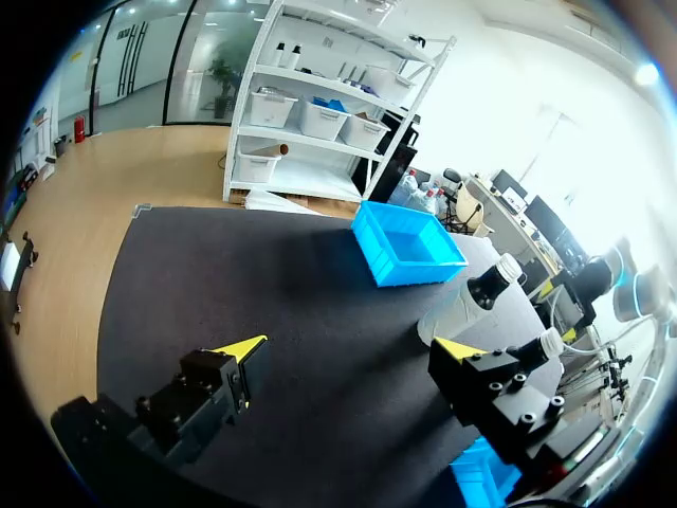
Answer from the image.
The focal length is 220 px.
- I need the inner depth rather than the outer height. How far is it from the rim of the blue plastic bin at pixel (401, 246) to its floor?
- 0.067m
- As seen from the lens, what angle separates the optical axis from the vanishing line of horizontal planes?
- 41 deg
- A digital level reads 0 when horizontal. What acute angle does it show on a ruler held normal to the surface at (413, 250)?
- 89 deg
